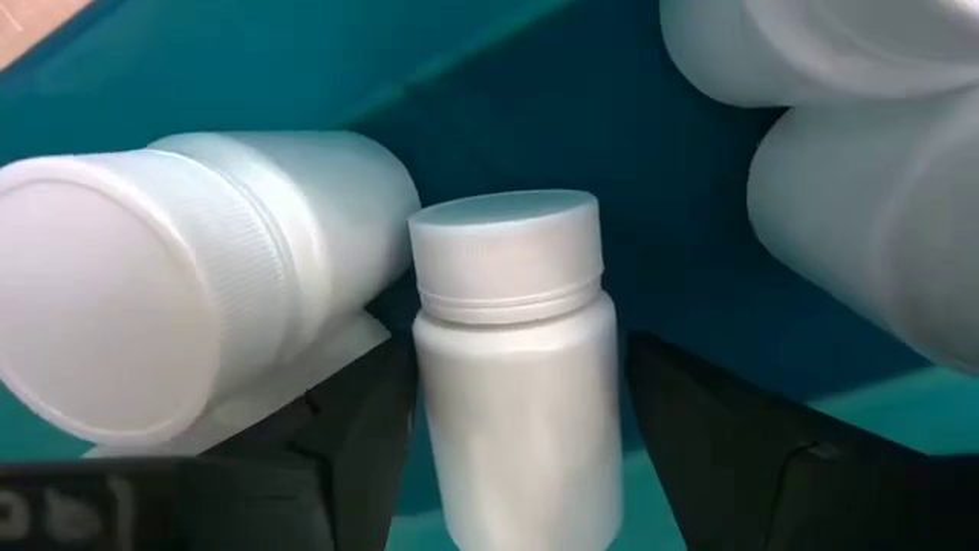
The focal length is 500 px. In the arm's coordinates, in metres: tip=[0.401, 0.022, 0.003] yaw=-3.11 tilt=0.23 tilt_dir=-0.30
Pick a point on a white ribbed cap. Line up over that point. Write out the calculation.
White ribbed cap: at (505, 245)
Going straight down, the gripper lands at: (535, 356)
Gap right in the image ≈ -0.003 m
Gap up in the image ≈ 0.029 m
Image right, in the arm's axes = (cos(yaw), sin(yaw)) = (cos(-3.11), sin(-3.11)) = (-1.000, -0.032)
Image up, in the arm's axes = (-sin(yaw), cos(yaw)) = (0.032, -1.000)
Move = gap right × image right + gap up × image up = -0.003 × (-1.000, -0.032) + 0.029 × (0.032, -1.000) = (0.004, -0.029) m
New position = tip + move = (0.401, 0.022) + (0.004, -0.029) = (0.405, -0.007) m
Distance to move = √(0.004² + (-0.029)²) = 0.029 m
Lined up already (within 0.02 m)? 0.029 ≥ 0.02, so no
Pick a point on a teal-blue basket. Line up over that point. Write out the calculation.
Teal-blue basket: at (522, 94)
Going straight down, the gripper lands at: (535, 356)
Gap right in the image ≈ -0.006 m
Gap up in the image ≈ 0.054 m
Image right, in the arm's axes = (cos(yaw), sin(yaw)) = (cos(-3.11), sin(-3.11)) = (-1.000, -0.032)
Image up, in the arm's axes = (-sin(yaw), cos(yaw)) = (0.032, -1.000)
Move = gap right × image right + gap up × image up = -0.006 × (-1.000, -0.032) + 0.054 × (0.032, -1.000) = (0.008, -0.054) m
New position = tip + move = (0.401, 0.022) + (0.008, -0.054) = (0.409, -0.032) m
Distance to move = √(0.008² + (-0.054)²) = 0.055 m
Lined up already (within 0.02 m)? 0.055 ≥ 0.02, so no
